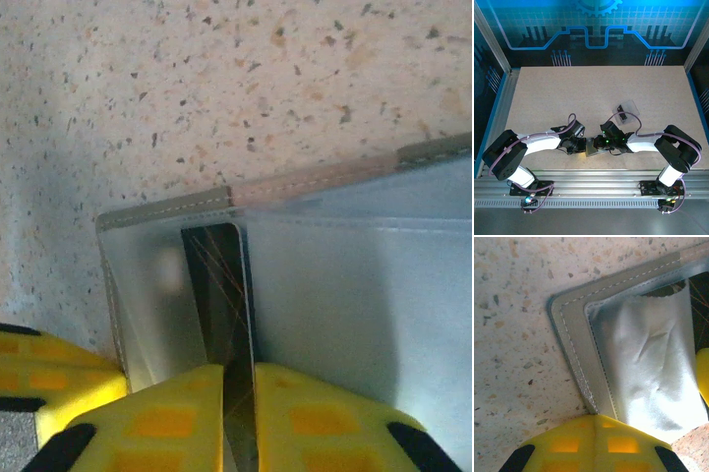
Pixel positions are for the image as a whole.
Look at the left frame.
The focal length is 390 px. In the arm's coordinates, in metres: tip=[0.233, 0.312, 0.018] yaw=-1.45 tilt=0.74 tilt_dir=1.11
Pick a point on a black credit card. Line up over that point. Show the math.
Black credit card: at (221, 285)
Spot straight below the gripper: (244, 379)
Error right in the image ≈ -0.007 m
Error up in the image ≈ 0.023 m
Image right, in the arm's axes = (cos(yaw), sin(yaw)) = (cos(-1.45), sin(-1.45)) = (0.121, -0.993)
Image up, in the arm's axes = (-sin(yaw), cos(yaw)) = (0.993, 0.121)
Move = error right * image right + error up * image up = -0.007 * (0.121, -0.993) + 0.023 * (0.993, 0.121) = (0.022, 0.010) m
New position = tip + move = (0.233, 0.312) + (0.022, 0.010) = (0.255, 0.322) m
Distance to move = sqrt(0.022^2 + 0.010^2) = 0.024 m
Lined up to begin with (within 0.02 m)? 0.024 >= 0.02, so no
